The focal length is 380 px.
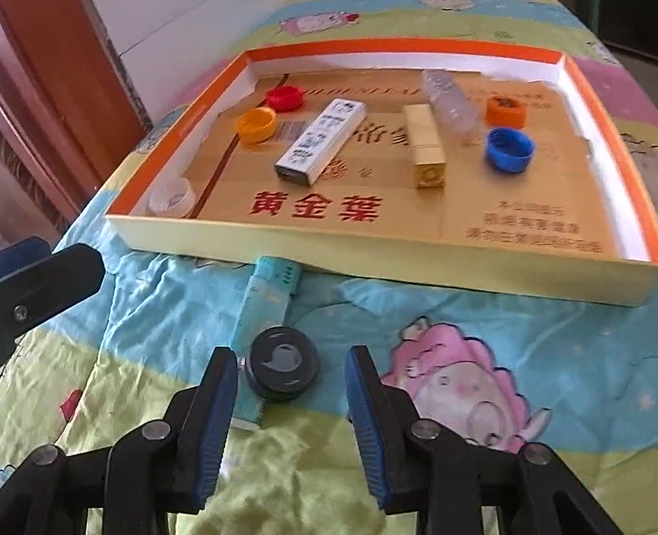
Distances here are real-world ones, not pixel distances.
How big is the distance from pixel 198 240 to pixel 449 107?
172 mm

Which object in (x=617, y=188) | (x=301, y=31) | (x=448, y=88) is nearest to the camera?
(x=617, y=188)

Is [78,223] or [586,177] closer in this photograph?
[586,177]

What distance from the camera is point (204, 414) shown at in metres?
0.080

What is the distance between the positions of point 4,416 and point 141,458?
19.4 centimetres

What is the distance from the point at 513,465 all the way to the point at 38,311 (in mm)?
136

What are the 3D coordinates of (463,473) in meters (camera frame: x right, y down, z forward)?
(0.028, 0.042, 0.066)

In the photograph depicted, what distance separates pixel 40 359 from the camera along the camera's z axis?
0.589 ft

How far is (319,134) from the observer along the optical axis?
0.233 m

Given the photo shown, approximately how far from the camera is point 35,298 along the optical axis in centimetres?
8.9

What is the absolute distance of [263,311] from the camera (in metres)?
0.170

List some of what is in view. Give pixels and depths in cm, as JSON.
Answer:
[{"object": "quilt", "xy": [576, 383], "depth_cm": 13.1}]

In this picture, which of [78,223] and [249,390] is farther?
[78,223]

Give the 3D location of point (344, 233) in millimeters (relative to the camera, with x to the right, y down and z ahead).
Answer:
(6, -14, 158)

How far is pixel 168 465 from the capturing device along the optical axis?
6.6 centimetres

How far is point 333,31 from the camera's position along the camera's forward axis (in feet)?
1.339

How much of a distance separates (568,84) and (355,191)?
8.36 inches

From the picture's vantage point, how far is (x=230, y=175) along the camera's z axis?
0.245 meters
